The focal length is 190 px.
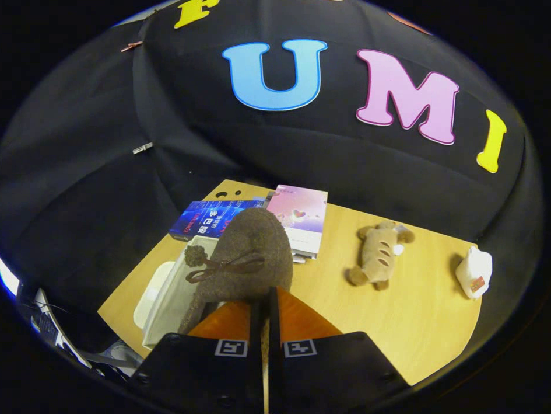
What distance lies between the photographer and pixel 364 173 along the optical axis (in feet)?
2.014

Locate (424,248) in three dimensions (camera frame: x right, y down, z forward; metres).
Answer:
(0.486, 0.146, 0.469)

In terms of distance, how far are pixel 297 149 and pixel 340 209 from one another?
28.6 centimetres

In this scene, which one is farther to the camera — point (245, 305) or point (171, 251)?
point (171, 251)

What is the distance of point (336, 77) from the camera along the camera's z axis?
0.418 m

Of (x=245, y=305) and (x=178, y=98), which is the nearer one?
(x=245, y=305)

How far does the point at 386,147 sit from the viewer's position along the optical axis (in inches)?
20.47

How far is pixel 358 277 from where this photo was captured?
1.302 feet

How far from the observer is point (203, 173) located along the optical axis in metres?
0.909

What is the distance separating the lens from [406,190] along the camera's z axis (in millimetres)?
582

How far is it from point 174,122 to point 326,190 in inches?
30.40

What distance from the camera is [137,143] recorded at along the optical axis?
28.26 inches

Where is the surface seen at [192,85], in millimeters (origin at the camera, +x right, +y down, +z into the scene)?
(-325, -569, 568)

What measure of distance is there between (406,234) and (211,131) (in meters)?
0.827

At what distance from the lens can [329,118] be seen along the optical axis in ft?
1.742

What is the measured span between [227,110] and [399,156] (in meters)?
0.641

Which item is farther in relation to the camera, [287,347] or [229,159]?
[229,159]

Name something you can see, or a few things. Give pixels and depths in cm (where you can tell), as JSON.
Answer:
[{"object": "brown shoe", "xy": [246, 258]}, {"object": "apparently open storage box", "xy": [170, 294], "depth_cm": 27.1}]
